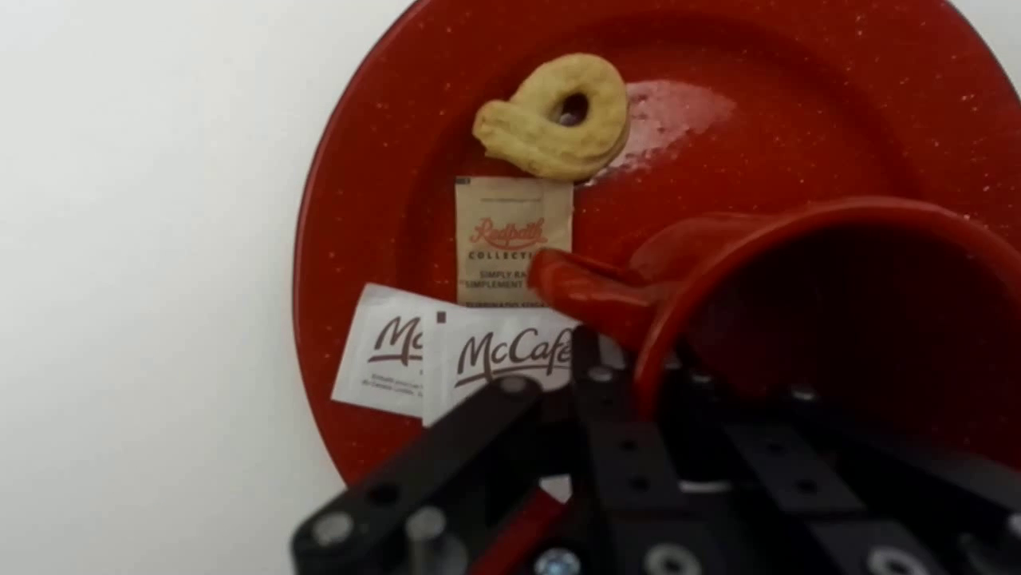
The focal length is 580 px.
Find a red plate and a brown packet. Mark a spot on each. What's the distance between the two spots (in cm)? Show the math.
Red plate: at (810, 98), depth ~ 21.3 cm
Brown packet: at (515, 210), depth ~ 21.5 cm
Offset in the image plane ~ 11.4 cm
Depth offset = 21.5 - 21.3 = 0.2 cm
Total distance = sqrt(offset in the image plane**2 + depth offset**2) = sqrt(11.4**2 + 0.2**2) = 11.4 cm
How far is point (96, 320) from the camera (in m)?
0.220
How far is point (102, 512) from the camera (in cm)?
22.6
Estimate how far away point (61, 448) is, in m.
0.224
